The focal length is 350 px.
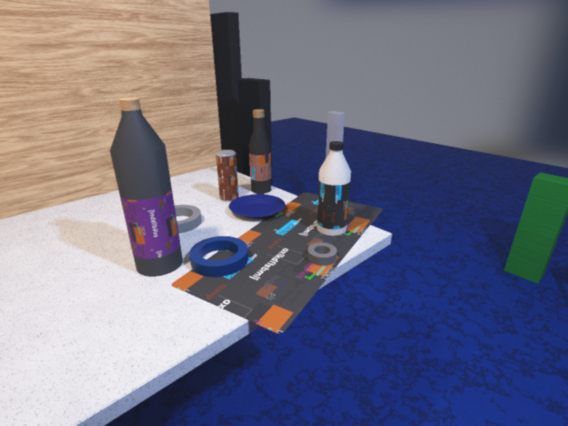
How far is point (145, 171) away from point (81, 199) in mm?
541

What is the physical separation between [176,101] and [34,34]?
1.224 ft

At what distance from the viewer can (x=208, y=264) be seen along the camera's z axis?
638 mm

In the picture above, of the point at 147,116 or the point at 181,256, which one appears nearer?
the point at 181,256

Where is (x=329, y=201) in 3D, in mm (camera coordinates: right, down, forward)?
(99, -26, 751)

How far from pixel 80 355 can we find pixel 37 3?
2.584ft

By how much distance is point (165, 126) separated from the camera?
1080 millimetres

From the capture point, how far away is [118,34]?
0.916 m

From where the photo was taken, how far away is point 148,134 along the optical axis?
563 mm

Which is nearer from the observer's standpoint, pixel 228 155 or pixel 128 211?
pixel 128 211

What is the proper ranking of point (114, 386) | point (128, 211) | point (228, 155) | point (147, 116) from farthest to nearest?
point (147, 116) → point (228, 155) → point (128, 211) → point (114, 386)

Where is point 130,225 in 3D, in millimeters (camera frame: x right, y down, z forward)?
(-267, 22, 608)

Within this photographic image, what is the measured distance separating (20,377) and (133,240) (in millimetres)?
248

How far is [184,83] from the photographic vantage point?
1077 mm

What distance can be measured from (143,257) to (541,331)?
6.212ft

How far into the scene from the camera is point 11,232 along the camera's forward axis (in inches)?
31.80

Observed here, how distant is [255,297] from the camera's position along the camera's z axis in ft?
1.938

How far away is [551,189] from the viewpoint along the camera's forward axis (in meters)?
1.830

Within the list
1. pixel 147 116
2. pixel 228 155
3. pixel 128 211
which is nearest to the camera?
pixel 128 211

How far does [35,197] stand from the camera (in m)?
0.903

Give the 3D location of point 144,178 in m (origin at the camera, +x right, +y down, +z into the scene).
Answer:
(-0.228, -0.056, 0.568)

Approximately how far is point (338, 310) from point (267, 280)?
1.289 m

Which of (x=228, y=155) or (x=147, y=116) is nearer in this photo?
(x=228, y=155)
